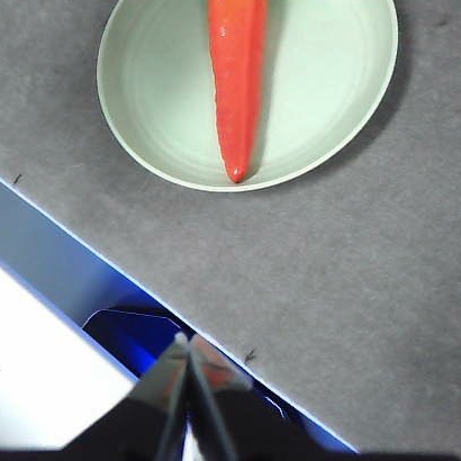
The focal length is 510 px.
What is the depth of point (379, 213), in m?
0.315
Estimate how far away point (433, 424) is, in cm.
28.2
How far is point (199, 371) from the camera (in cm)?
10.9
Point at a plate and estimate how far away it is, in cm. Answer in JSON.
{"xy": [317, 110], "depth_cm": 33.6}
